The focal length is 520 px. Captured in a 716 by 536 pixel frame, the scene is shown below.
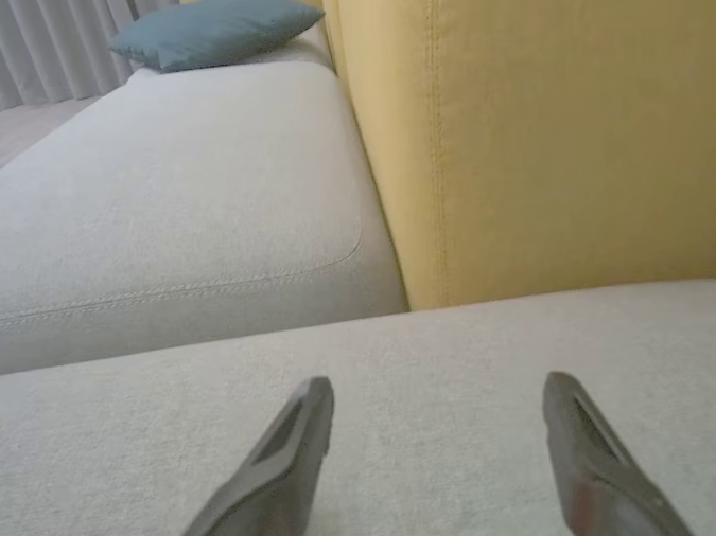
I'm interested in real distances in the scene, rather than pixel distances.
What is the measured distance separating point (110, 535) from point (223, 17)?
155.4cm

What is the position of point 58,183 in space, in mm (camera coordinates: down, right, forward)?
(-95, -351, 688)

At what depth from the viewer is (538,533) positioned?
0.18 m

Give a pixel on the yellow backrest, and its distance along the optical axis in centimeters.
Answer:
[558,107], 37.6 centimeters

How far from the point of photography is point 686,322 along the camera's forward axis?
11.84 inches

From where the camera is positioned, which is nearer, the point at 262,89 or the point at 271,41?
the point at 262,89

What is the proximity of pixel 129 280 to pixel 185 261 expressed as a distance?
5.0 cm

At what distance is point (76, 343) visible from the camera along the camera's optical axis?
49.1cm

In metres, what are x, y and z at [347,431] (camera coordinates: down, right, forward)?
(0.078, -0.006, 0.243)

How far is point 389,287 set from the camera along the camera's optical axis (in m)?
0.54

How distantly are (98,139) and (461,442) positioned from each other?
0.82m

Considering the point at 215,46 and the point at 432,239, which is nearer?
the point at 432,239

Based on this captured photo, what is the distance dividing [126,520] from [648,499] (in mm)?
212

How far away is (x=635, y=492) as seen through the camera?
2.69 inches

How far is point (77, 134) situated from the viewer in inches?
37.11

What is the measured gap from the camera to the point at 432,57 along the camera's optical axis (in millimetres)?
381

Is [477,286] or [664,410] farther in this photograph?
[477,286]

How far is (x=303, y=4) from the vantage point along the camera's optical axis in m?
1.60
